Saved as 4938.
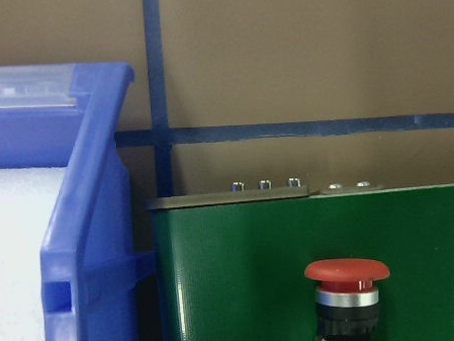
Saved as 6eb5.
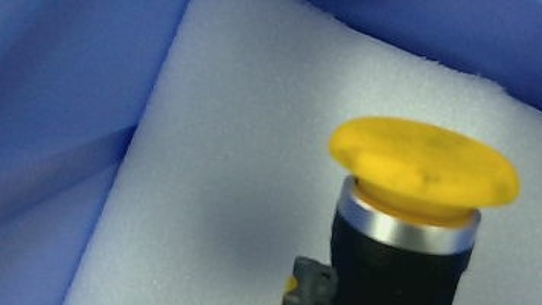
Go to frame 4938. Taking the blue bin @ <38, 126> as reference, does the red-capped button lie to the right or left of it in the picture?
right
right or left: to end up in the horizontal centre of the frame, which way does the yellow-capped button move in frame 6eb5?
left
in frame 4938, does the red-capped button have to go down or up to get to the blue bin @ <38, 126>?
up
